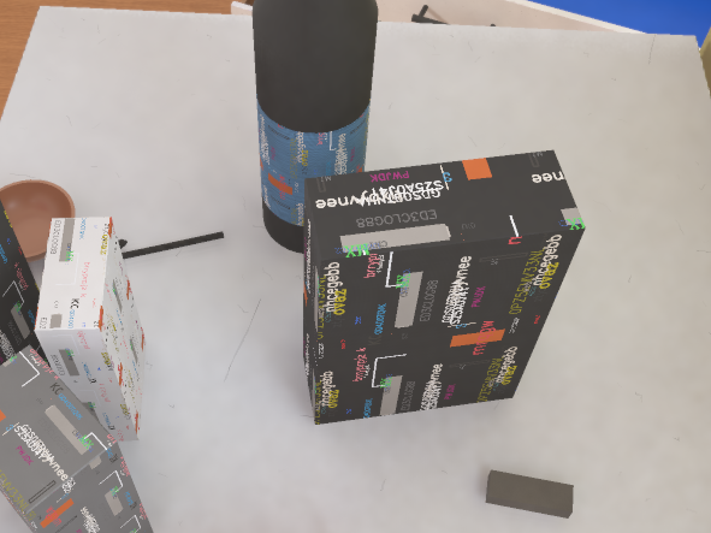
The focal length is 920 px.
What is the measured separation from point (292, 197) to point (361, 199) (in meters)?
0.20

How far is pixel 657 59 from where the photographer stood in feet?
3.17

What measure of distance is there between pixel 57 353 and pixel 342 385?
20.4 cm

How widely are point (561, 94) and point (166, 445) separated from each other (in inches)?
20.61

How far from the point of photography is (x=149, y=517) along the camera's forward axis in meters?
0.66

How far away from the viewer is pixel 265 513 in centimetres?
67.0

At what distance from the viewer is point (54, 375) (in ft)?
1.77

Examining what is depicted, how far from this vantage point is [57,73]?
917 mm

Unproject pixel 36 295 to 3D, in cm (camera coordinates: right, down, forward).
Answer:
(-23.7, 2.1, 66.8)

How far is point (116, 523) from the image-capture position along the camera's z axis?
23.33 inches

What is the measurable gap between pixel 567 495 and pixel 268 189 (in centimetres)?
33.3

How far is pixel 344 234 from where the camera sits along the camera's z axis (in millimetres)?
539

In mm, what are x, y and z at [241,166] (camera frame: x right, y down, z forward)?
(-108, -94, 858)

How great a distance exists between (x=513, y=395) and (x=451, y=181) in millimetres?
235

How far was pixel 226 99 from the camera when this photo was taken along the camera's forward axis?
2.977 feet

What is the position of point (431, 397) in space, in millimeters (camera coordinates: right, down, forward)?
(58, 101, 708)

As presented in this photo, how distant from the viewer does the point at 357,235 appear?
0.54m
